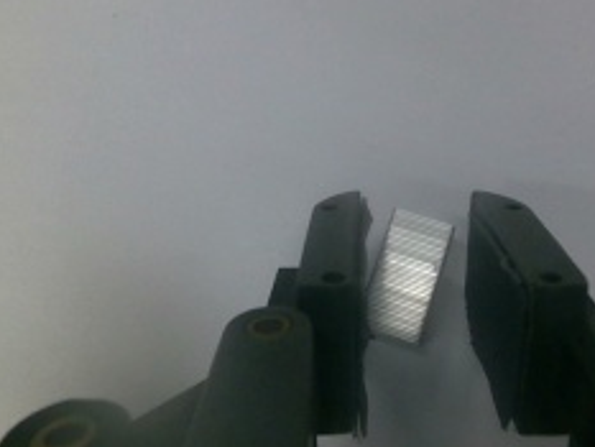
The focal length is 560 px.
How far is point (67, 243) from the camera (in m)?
0.122
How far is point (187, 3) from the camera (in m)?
0.138
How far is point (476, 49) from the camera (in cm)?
12.6
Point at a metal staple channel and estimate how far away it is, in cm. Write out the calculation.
Pixel: (417, 236)
Edge pixels: (387, 335), (423, 218)
Apparent size = sqrt((423 - 387)^2 + (335 - 218)^2) = 122 px
Real size: about 2.3 cm
Distance from the camera = focal length * real size / apparent size = 560 * 2.3 / 122 = 10.6 cm
